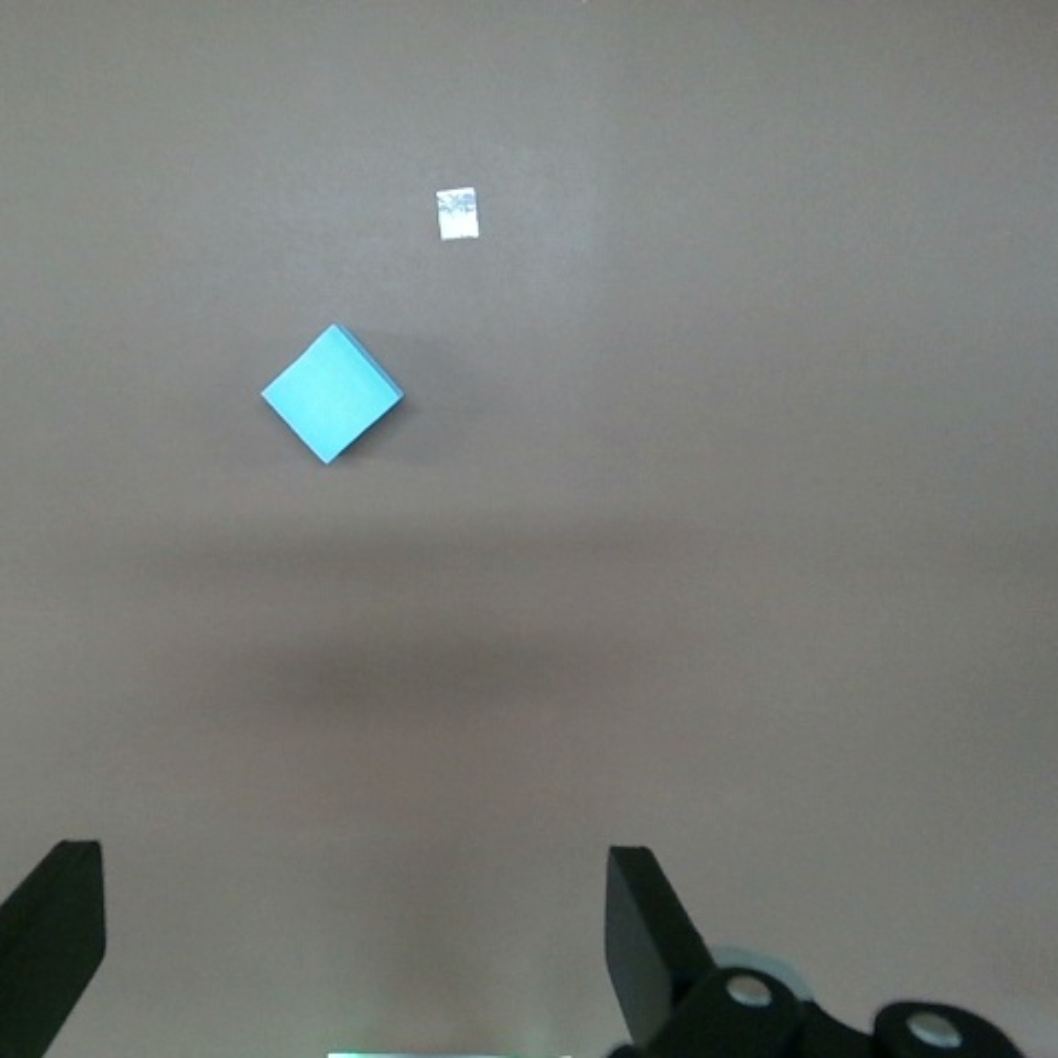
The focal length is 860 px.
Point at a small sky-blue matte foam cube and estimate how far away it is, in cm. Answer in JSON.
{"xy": [333, 391], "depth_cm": 51.8}
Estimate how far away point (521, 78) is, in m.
0.528
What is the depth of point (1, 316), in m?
0.566
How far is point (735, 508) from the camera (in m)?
0.586
